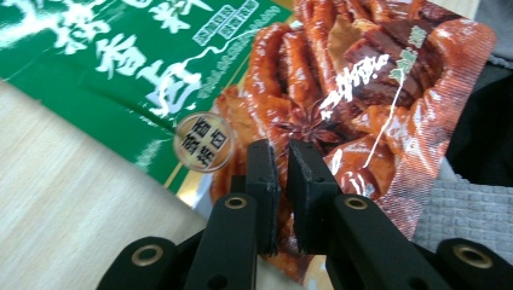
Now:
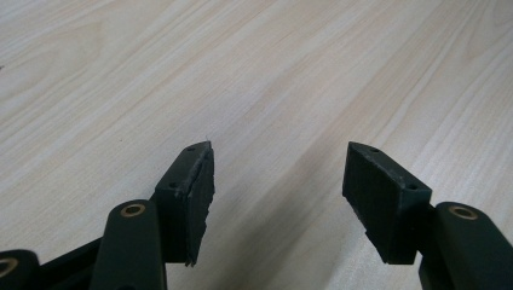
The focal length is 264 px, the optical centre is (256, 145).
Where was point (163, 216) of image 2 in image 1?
on the gripper
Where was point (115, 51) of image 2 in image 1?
out of view
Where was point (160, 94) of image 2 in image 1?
out of view
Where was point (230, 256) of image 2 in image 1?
out of view
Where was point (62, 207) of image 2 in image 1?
out of view
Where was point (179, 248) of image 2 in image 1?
on the gripper
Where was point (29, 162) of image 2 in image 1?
out of view
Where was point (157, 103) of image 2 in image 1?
out of view
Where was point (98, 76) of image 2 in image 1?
out of view
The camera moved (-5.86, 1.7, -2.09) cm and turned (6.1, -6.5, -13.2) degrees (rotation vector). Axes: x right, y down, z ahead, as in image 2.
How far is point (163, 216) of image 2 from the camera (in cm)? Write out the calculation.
Match in image 1: it moves with the camera, so can't triangulate
Depth ≈ 6.9 cm
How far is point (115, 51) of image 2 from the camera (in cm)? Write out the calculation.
Match in image 1: out of view, so can't triangulate
Depth ≈ 15.6 cm
